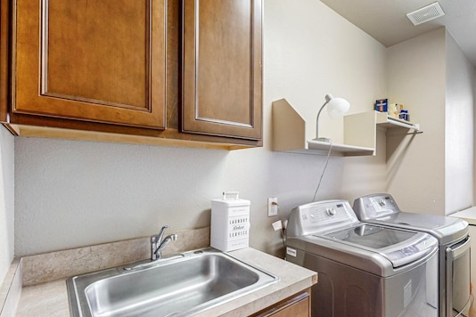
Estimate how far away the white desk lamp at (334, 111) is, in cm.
169.2
